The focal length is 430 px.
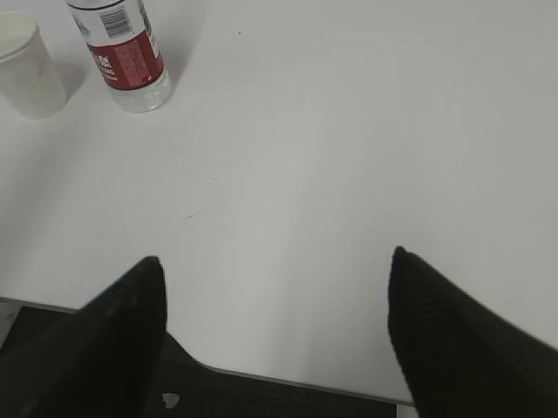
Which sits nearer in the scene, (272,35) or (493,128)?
(493,128)

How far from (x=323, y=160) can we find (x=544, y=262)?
7.98 inches

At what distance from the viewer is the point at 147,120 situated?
17.93 inches

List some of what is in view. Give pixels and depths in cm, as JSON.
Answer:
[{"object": "bottle", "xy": [123, 52], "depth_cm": 39.7}]

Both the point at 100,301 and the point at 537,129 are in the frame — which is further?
the point at 537,129

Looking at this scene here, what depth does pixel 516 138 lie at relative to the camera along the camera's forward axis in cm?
41.7

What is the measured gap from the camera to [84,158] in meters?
0.430

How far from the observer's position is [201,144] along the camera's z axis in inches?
17.03

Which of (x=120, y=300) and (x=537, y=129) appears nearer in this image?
(x=120, y=300)

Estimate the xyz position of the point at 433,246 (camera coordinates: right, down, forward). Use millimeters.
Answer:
(127, 45, 356)

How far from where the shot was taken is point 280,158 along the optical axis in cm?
41.8

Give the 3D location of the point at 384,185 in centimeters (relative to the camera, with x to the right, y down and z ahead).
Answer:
(9.5, -0.8, 39.4)

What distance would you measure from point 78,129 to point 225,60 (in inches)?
7.12

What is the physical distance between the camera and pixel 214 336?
323mm

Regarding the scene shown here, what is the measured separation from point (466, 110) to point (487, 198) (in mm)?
110

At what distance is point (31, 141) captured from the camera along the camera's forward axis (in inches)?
17.56

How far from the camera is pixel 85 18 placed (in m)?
0.365

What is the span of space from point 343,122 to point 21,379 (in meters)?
0.402
